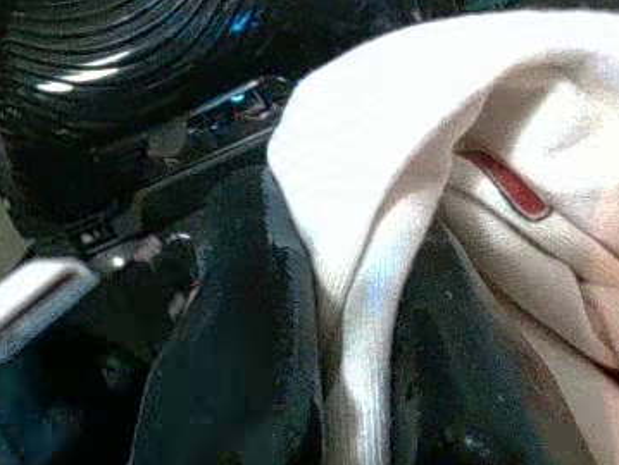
**Tell me the distance between the camera and the spot at pixel 81,307. (Unit: inches) Leave out the unit.**
5.5

**Tell me the distance between the camera and the spot at pixel 395,207. (Unit: inches) Leave out the unit.**
2.8

**Tell me the distance between the camera and the spot at pixel 87,12. (Unit: inches) Leave out the unit.**
24.9

**Tell me the distance between the camera and the spot at pixel 557,85. (Unit: inches) Leave out the unit.**
3.4

